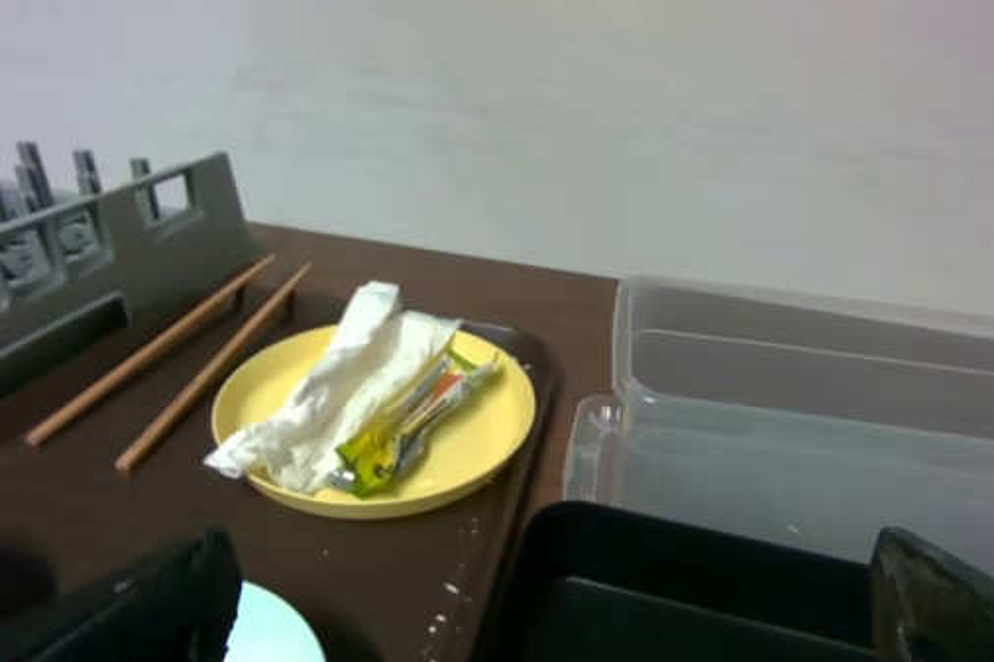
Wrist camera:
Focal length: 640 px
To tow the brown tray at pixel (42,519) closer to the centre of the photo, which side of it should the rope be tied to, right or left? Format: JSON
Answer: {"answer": "right"}
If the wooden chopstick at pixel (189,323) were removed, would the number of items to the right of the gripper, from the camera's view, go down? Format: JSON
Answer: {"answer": "no"}
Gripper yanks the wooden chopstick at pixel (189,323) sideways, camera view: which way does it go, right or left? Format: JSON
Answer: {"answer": "right"}
